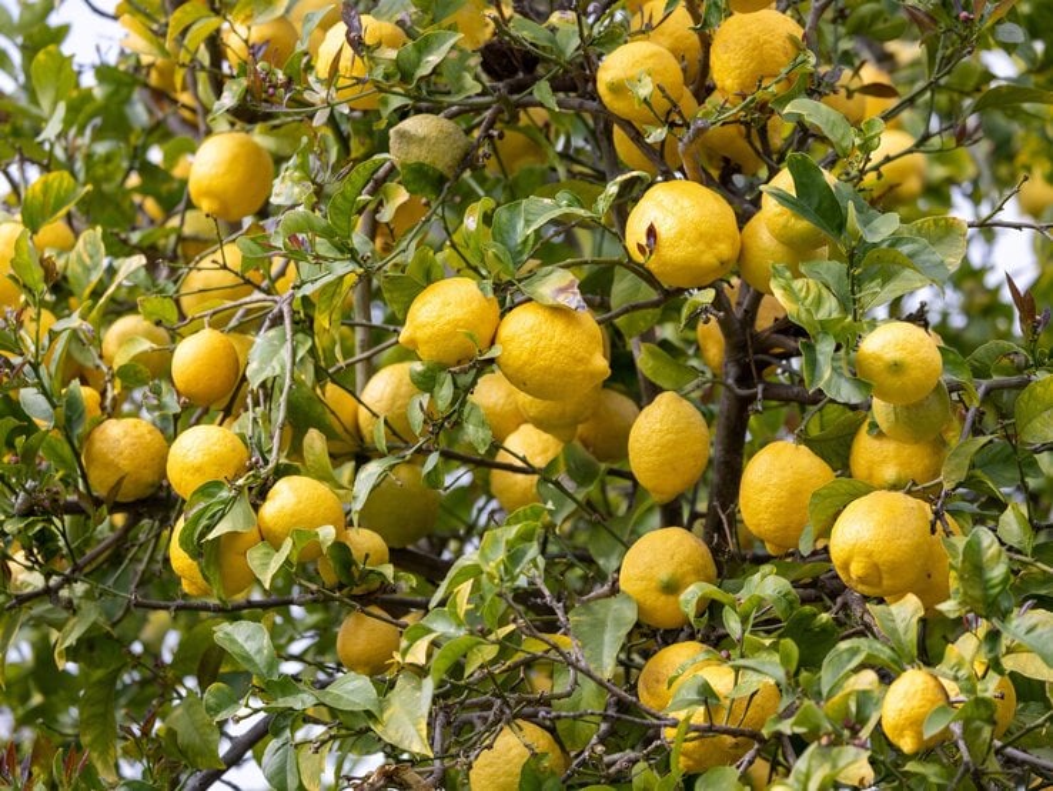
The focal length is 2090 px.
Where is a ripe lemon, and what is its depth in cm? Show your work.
Location: (551, 350)
Opposite edges: (497, 334), (609, 369)
Size in the image = sqrt((609 - 497)^2 + (369 - 334)^2) = 117 px
True size ≈ 8.1 cm
Distance from the camera = focal length * true size / size in the image = 2090 * 8.1 / 117 = 144.7 cm
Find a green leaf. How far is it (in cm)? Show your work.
Location: (604, 630)
Opposite edges: (592, 668), (614, 596)
Size in the image = sqrt((614 - 592)^2 + (668 - 596)^2) = 75 px
True size ≈ 5.3 cm
Distance from the camera = focal length * true size / size in the image = 2090 * 5.3 / 75 = 147.7 cm
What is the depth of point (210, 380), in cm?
162.0
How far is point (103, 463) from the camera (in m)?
1.68
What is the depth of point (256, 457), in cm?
150.2
